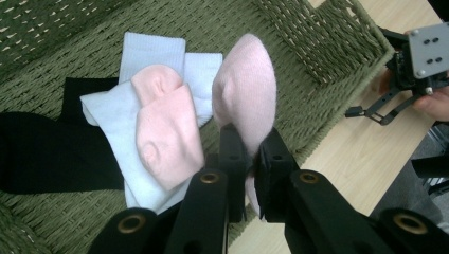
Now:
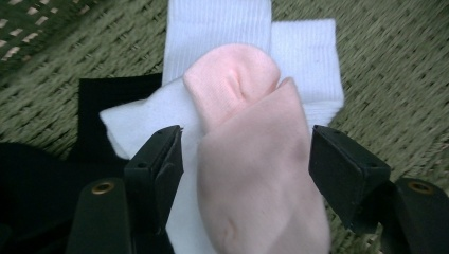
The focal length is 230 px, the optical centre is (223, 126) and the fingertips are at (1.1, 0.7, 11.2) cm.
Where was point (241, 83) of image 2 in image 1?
[161, 84]
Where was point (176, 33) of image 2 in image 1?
[128, 54]
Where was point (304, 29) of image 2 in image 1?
[204, 57]
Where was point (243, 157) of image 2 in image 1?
[160, 119]
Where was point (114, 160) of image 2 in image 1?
[87, 125]
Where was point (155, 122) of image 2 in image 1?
[113, 103]
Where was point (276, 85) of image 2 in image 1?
[180, 86]
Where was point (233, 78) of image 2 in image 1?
[157, 81]
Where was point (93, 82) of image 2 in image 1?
[74, 80]
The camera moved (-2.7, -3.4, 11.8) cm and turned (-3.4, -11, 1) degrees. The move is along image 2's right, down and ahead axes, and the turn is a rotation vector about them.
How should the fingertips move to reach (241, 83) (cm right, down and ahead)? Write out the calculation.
Same point in image 1: (161, 84)
Lens distortion: small
Without the rotation = (161, 84) rotated by (3.4, 11, -1) degrees = (205, 72)
Parallax in x = 205 − 241 = -36 px
Pixels from centre = 205 − 223 = -18 px
Depth = (focal length × move right − pixels from centre × move ahead) ÷ parallax = (230 × (-2.7) − (-18) × 11.8) ÷ (-36) = (-621 − (-212.4)) ÷ (-36) = -408.6 ÷ (-36) = 11.4 cm
Right of the camera = (x − centre x) × depth ÷ focal length = (241 − 223) × 11.4 ÷ 230 = 0.9 cm
Down from the camera = (y − centre y) × depth ÷ focal length = (83 − 126) × 11.4 ÷ 230 = -2.1 cm
Offset = (right, down, depth) − fingertips = (0.9, -2.1, 11.4) − (1.1, 0.7, 11.2) = (-0.2, -2.8, 0.2) cm
Between the fingers? no
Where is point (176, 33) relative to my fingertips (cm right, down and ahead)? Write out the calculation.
Same point in image 1: (128, 54)
Lens distortion: small
Without the rotation = (128, 54) rotated by (3.4, 11, -1) degrees = (174, 45)
Parallax in y = 45 − 33 = 12 px
Pixels from centre = 45 − 126 = -81 px
Depth = (focal length × move down − pixels from centre × move ahead) ÷ parallax = (230 × (-3.4) − (-81) × 11.8) ÷ 12 = (-782 − (-955.8)) ÷ 12 = 173.8 ÷ 12 = 14.5 cm
Right of the camera = (x − centre x) × depth ÷ focal length = (176 − 223) × 14.5 ÷ 230 = -3.0 cm
Down from the camera = (y − centre y) × depth ÷ focal length = (33 − 126) × 14.5 ÷ 230 = -5.9 cm
Offset = (right, down, depth) − fingertips = (-3.0, -5.9, 14.5) − (1.1, 0.7, 11.2) = (-4.1, -6.6, 3.3) cm
Between the fingers? no
